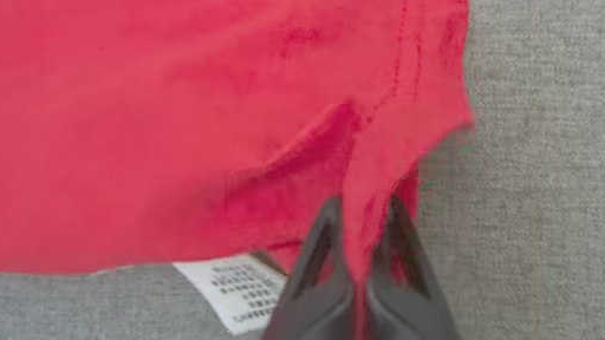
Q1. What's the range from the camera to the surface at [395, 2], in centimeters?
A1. About 15.5 cm.

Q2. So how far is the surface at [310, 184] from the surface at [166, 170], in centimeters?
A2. Roughly 3.9 cm.

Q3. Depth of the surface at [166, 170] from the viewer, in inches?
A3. 6.2 in or so.

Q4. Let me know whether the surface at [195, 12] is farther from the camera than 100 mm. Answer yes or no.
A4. Yes.

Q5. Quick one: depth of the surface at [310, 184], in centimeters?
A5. It's roughly 14.9 cm from the lens.

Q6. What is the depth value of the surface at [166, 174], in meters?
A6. The depth is 0.158 m.

